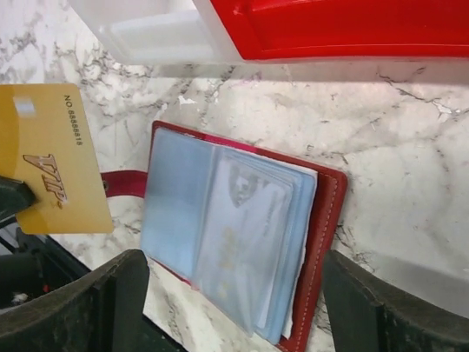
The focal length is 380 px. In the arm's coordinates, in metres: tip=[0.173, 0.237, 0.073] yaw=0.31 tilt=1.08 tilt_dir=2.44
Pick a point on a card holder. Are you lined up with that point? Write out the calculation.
Card holder: pixel (125, 182)
Going straight down, the gripper lands at: (307, 247)
Error right in the image ≈ -0.158 m
Error up in the image ≈ 0.038 m
Image right, in the arm's axes = (cos(yaw), sin(yaw)) = (cos(0.31), sin(0.31)) = (0.952, 0.305)
Image up, in the arm's axes = (-sin(yaw), cos(yaw)) = (-0.305, 0.952)
Move = error right × image right + error up × image up = -0.158 × (0.952, 0.305) + 0.038 × (-0.305, 0.952) = (-0.162, -0.012) m
Goal = tip + move = (0.173, 0.237) + (-0.162, -0.012) = (0.011, 0.225) m
Distance to move = √((-0.162)² + (-0.012)²) = 0.162 m
Lined up (within 0.02 m)? 0.162 ≥ 0.02, so no
